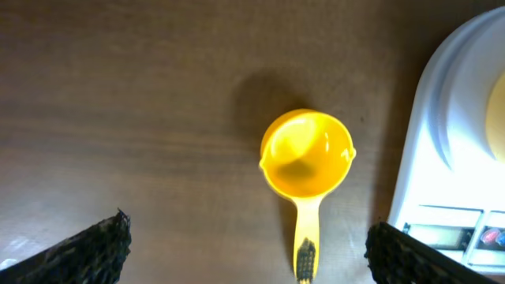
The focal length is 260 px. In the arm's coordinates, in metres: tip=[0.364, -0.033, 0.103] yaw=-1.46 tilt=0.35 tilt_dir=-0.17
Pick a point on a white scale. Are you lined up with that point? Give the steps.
White scale: at (447, 208)
Going straight down, the gripper lands at: (237, 167)
Offset right in the image ≈ 0.171 m
Offset up in the image ≈ -0.032 m
Image right, in the arm's axes = (cos(yaw), sin(yaw)) = (cos(-1.46), sin(-1.46)) = (0.111, -0.994)
Image up, in the arm's axes = (-sin(yaw), cos(yaw)) = (0.994, 0.111)
Move = offset right × image right + offset up × image up = 0.171 × (0.111, -0.994) + (-0.032) × (0.994, 0.111) = (-0.013, -0.174) m
Goal = tip + move = (0.364, -0.033) + (-0.013, -0.174) = (0.351, -0.207) m
Length of the move = √((-0.013)² + (-0.174)²) = 0.174 m
Lined up (within 0.02 m)? 0.174 ≥ 0.02, so no
